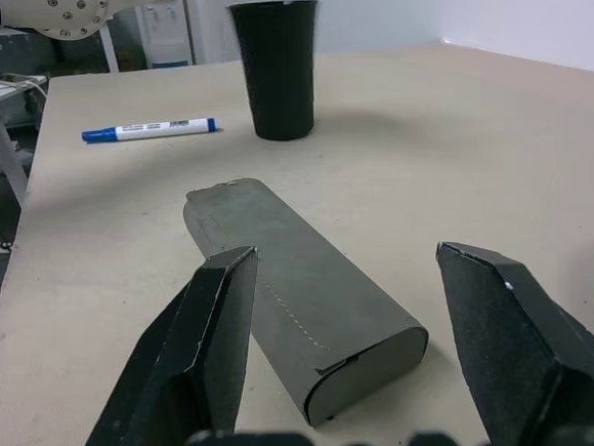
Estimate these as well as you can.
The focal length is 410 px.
What's the camera's distance to pixel <239, 366>?
Around 3.2 inches.
how far away is the blue cap from the camera in this shot
If it isn't there, say "can't see it".
Close to 15.7 inches.
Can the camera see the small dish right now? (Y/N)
N
Checking: how far is pixel <9, 16> from my camera right now?
10.0 inches or so.
